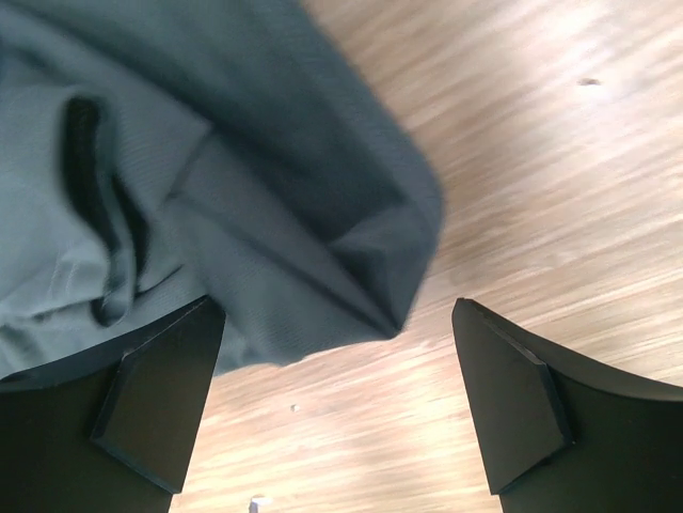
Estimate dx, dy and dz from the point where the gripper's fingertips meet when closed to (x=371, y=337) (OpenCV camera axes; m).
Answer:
(0.013, 0.009, -0.008)

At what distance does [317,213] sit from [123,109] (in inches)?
2.69

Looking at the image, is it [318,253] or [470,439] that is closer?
[318,253]

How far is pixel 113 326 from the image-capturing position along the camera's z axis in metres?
0.176

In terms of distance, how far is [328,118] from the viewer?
13.5 centimetres

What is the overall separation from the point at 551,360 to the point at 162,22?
143 millimetres

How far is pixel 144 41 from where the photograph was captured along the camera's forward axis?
13.1cm

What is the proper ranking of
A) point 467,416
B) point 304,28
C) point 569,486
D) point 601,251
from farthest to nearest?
point 467,416 > point 601,251 > point 304,28 > point 569,486

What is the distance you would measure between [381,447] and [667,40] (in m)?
0.205

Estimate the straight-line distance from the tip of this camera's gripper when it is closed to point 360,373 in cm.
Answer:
6.0

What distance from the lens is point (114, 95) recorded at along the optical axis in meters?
0.122

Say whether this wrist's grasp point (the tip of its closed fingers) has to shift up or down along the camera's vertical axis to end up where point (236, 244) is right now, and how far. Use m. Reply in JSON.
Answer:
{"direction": "up", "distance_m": 0.022}

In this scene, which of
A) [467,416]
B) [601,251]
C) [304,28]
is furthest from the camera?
[467,416]

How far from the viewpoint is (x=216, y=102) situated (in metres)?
0.138

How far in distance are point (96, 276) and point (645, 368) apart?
0.218 metres

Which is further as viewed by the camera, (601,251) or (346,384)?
(346,384)

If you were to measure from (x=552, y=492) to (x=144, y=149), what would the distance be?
5.23 inches

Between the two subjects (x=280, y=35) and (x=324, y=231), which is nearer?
(x=280, y=35)

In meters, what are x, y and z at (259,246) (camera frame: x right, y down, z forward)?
(-0.026, -0.003, 0.129)

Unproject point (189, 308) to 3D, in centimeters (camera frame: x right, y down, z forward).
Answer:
(-4.7, 1.6, 12.6)

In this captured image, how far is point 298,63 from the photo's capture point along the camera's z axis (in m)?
0.127

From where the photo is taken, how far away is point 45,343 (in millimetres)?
215

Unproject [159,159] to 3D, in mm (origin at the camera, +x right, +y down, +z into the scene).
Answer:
(-54, -28, 123)

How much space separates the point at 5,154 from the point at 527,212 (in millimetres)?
165

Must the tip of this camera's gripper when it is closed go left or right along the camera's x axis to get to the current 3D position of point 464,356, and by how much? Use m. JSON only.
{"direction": "right", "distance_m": 0.043}

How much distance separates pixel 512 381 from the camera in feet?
0.323

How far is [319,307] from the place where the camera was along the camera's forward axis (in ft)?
0.444
